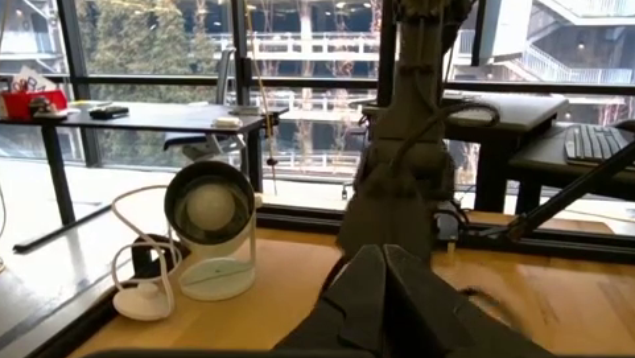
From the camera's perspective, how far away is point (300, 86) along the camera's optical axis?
3030 mm

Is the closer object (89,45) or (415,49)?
(415,49)

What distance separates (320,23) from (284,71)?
0.410 meters

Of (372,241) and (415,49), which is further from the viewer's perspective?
(415,49)

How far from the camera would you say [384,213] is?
0.922 ft

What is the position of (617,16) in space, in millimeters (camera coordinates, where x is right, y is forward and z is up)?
(1828, 2526, 991)

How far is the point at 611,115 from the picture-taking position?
2664mm

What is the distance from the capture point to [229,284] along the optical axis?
2.193 ft

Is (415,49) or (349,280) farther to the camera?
(415,49)

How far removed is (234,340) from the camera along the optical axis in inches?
21.60

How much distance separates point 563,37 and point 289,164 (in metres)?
1.989

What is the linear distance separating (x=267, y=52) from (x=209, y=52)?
1.498ft

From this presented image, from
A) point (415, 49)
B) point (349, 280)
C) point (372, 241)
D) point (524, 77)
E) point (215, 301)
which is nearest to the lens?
point (349, 280)

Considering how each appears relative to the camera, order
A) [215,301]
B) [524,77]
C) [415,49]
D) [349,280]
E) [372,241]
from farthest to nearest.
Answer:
[524,77], [215,301], [415,49], [372,241], [349,280]

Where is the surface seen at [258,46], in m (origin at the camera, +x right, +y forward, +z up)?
(-0.412, 3.028, 0.922)

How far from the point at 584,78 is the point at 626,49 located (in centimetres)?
28.4

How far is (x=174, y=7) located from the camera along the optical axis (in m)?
3.124

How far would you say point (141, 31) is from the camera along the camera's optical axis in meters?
3.220

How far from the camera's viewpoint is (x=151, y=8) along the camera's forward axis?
10.378 feet

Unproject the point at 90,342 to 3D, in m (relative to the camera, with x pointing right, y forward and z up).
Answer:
(-0.290, 0.550, -0.210)

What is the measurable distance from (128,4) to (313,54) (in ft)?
4.704

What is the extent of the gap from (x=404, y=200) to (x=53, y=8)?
3865 mm

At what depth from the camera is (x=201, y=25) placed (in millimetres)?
3120
